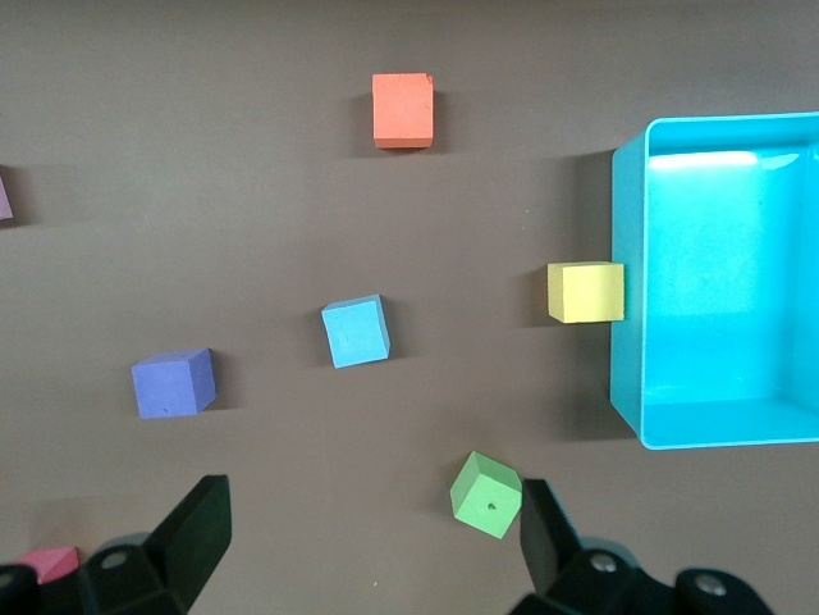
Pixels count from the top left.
To grasp the resting block at 488,490, the jaws have to slide right.
Counting only the direction the gripper points, the blue block at 353,323 is ahead of the jaw tips by 14.1 inches.
Looking down the gripper's axis, the fingertips are behind the resting block at 488,490 by 14.3 inches.
